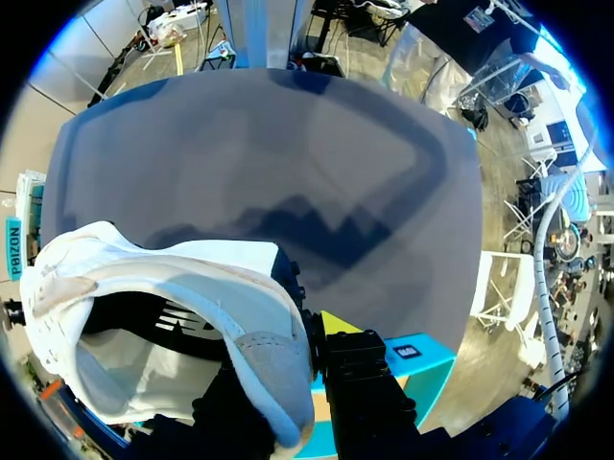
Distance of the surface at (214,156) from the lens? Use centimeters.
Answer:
approx. 36.0 cm
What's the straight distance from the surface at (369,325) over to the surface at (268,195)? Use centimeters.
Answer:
approx. 35.8 cm
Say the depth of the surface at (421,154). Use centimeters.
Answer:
approx. 42.9 cm
